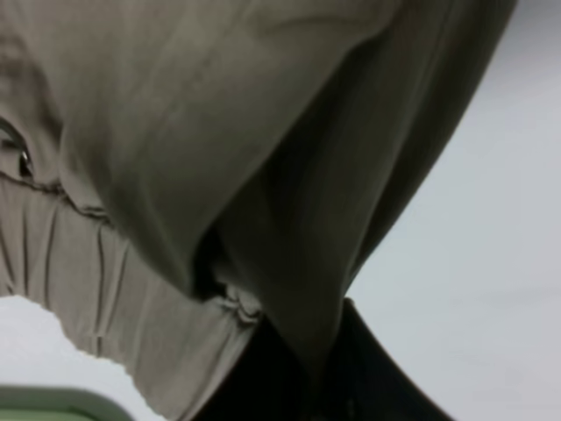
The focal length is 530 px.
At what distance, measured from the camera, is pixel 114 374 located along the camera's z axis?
25.1 cm

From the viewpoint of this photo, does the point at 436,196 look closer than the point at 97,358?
Yes

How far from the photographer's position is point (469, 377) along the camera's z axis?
9.70 inches

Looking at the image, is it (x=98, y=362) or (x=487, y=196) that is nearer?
(x=487, y=196)

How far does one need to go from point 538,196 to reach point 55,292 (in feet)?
0.662

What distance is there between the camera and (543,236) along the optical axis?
8.53 inches

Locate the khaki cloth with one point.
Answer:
(219,131)

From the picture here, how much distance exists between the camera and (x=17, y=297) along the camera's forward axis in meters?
0.236

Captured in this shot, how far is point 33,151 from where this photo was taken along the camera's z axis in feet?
0.673

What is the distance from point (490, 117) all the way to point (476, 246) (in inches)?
2.10

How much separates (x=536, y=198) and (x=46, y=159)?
0.191 meters

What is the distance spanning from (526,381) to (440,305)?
0.195ft

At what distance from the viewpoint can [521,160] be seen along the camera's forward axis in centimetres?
20.4

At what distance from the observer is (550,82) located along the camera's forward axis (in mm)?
192

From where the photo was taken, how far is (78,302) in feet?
0.755

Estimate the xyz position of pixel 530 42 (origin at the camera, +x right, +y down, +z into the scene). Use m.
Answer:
(0.087, -0.057, 0.187)

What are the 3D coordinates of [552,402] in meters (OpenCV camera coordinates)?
(0.127, 0.091, 0.251)

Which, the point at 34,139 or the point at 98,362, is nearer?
the point at 34,139
